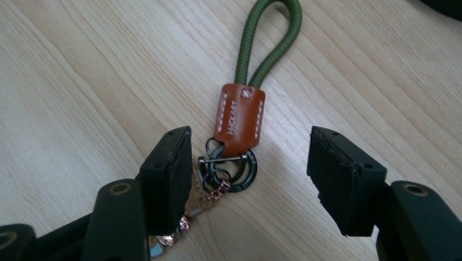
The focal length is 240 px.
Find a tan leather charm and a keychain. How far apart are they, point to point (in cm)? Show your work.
Tan leather charm: pixel (240, 113), depth ≈ 12.9 cm
Keychain: pixel (234, 138), depth ≈ 12.7 cm
Difference across the image ≈ 1.4 cm
Depth difference = 12.9 − 12.7 = 0.2 cm
Straight-line distance = √(difference across the image² + depth difference²) = √(1.4² + 0.2²) = 1.4 cm
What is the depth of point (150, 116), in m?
0.14
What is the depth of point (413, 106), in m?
0.14
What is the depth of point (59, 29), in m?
0.15
